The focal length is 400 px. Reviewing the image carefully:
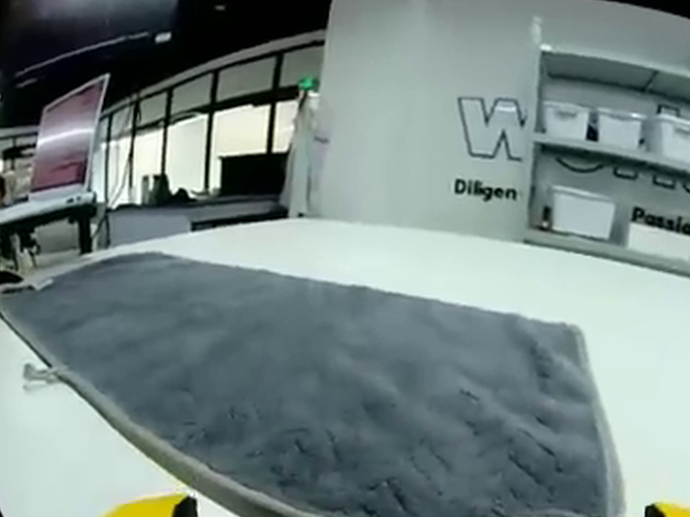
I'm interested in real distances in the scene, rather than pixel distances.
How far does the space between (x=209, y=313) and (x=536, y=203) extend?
259.2cm

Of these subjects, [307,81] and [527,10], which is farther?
[307,81]

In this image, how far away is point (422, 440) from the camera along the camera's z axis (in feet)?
0.587

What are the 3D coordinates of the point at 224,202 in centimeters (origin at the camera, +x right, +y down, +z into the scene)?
(-85.0, -41.3, 270.8)

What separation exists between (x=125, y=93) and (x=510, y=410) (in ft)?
23.221

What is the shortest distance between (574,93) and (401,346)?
2765mm

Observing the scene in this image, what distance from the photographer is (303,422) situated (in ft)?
0.649

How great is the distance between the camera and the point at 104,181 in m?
6.075

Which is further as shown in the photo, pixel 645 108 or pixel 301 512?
pixel 645 108

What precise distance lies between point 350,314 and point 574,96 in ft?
8.932

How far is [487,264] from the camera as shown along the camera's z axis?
27.79 inches

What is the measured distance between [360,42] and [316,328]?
3.135 m

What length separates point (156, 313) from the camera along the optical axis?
1.214ft

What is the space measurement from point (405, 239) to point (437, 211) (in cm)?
200.3

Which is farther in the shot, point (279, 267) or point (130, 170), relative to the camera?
point (130, 170)

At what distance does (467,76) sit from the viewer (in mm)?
2628

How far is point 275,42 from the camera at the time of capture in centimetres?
395.9

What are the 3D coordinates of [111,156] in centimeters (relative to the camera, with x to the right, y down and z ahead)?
(-405.9, -189.2, 589.9)

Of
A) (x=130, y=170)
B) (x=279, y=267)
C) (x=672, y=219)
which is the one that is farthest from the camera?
(x=130, y=170)

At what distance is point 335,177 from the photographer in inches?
121.20

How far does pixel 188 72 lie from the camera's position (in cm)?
472.3

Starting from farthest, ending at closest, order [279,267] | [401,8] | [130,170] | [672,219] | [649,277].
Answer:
1. [130,170]
2. [401,8]
3. [672,219]
4. [649,277]
5. [279,267]

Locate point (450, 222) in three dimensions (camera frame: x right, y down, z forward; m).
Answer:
(0.759, -0.272, 2.838)
